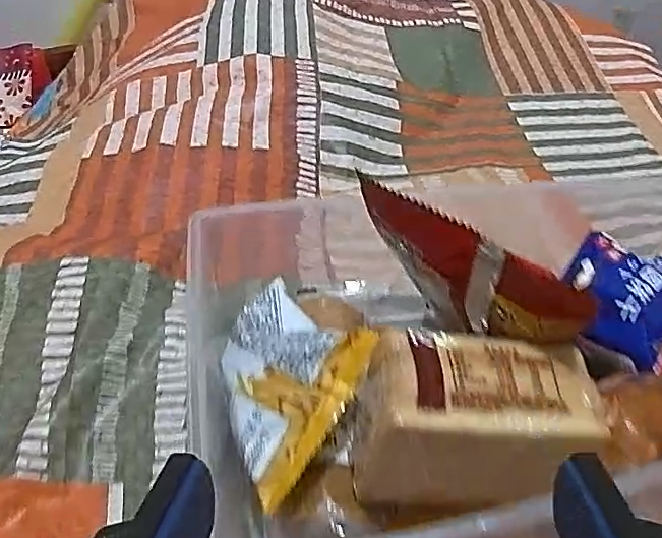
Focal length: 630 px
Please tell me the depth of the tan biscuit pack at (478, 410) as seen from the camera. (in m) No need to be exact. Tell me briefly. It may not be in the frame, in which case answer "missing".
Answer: Roughly 0.17 m.
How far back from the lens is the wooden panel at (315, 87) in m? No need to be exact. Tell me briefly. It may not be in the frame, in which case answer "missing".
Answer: missing
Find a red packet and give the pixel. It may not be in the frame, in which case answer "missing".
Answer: (468, 267)
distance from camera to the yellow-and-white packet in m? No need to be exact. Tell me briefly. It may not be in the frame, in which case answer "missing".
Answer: 0.20 m.
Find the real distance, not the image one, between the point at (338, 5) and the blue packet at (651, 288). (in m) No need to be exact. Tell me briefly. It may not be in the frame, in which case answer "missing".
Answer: ~0.48 m
